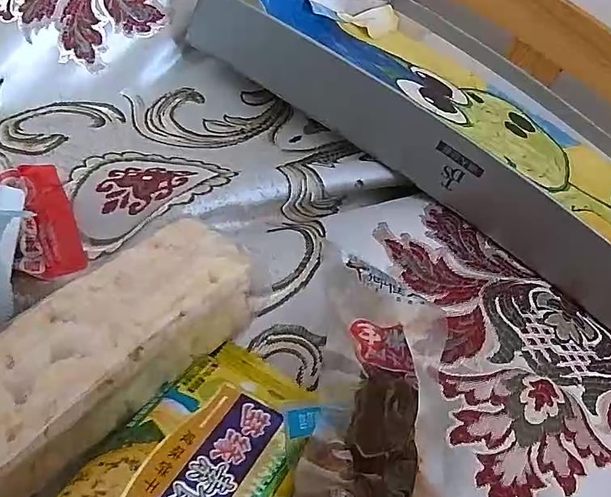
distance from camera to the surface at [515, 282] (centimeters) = 26
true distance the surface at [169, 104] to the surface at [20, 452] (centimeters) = 23
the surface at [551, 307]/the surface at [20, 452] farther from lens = surface at [551, 307]
